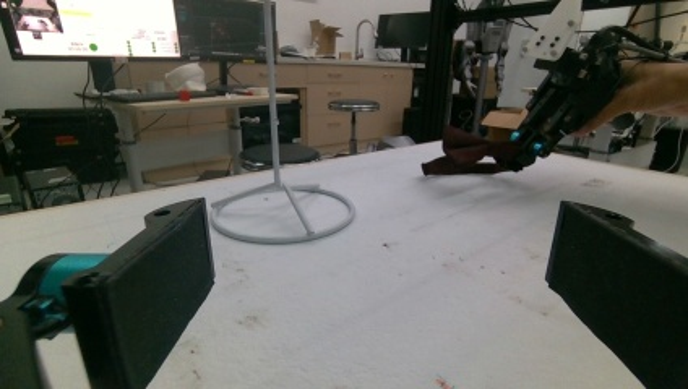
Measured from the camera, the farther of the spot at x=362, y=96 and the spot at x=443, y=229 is the spot at x=362, y=96.
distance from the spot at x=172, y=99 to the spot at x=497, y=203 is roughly 4.5 ft
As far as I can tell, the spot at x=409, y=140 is 8.2 ft from the camera.
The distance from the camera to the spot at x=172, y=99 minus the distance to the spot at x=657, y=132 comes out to -3.8 ft.
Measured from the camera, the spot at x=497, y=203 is 1.3 ft away.
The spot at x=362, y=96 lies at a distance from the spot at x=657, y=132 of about 7.5 ft.
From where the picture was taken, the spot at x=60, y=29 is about 4.2 ft away.
